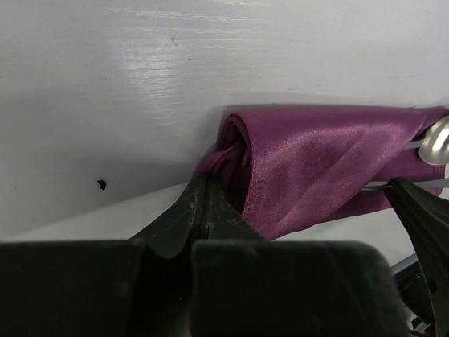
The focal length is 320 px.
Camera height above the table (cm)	10
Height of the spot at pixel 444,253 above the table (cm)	7
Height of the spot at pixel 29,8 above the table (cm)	0
